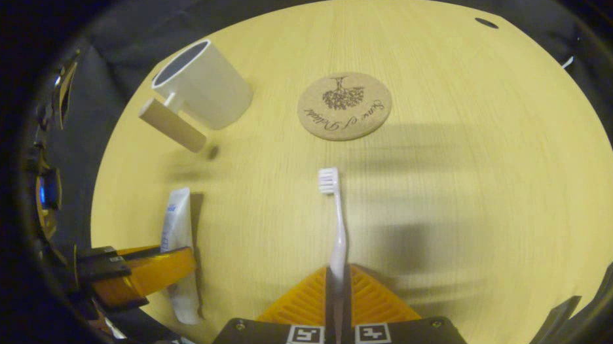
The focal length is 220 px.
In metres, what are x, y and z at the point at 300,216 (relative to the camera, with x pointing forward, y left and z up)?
(0.164, 0.005, -0.040)

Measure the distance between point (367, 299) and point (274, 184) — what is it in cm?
12.7

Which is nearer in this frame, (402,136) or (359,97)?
(402,136)

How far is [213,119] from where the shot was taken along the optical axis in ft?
0.691

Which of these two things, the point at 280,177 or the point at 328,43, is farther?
the point at 328,43

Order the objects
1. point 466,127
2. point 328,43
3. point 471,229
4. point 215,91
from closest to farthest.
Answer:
point 471,229
point 466,127
point 215,91
point 328,43

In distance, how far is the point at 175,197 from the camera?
0.181 m

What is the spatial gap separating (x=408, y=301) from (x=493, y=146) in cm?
16.7

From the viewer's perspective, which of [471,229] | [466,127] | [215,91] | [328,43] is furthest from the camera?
[328,43]

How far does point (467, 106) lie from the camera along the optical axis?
0.153 meters

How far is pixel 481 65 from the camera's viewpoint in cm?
16.5

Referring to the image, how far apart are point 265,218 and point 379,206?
0.094 metres

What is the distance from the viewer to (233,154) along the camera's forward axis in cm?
21.2

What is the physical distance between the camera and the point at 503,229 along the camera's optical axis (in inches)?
4.18

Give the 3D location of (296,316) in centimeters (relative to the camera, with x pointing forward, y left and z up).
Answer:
(8.0, 0.8, -7.9)

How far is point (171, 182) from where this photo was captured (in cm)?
23.4

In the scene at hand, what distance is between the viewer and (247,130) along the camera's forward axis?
21.9cm

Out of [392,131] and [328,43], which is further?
[328,43]

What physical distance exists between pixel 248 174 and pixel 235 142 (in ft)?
0.166

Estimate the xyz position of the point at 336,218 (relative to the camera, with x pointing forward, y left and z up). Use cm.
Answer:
(15.5, -2.2, -3.9)

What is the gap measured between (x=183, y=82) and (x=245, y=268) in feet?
0.630

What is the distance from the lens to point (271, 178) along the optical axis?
0.610 ft

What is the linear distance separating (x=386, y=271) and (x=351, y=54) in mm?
269
